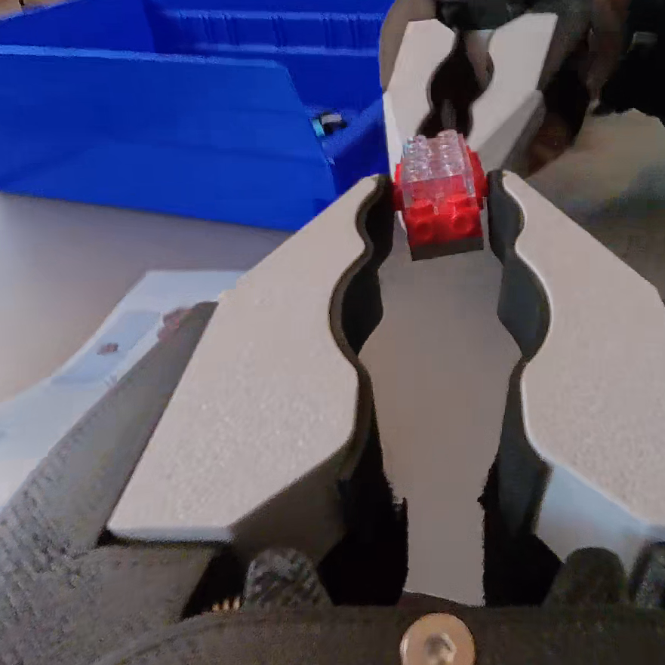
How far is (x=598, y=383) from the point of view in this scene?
77 millimetres

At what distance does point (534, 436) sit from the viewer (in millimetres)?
72

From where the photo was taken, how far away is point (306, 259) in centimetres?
10.5

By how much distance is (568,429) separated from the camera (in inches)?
2.85

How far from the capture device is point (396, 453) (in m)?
0.23

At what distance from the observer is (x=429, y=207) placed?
0.12m

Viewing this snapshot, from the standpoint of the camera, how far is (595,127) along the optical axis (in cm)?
41.6

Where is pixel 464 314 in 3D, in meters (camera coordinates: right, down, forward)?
(0.065, -0.011, 0.281)

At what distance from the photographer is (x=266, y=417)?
81 millimetres

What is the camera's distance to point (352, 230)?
11.1 centimetres
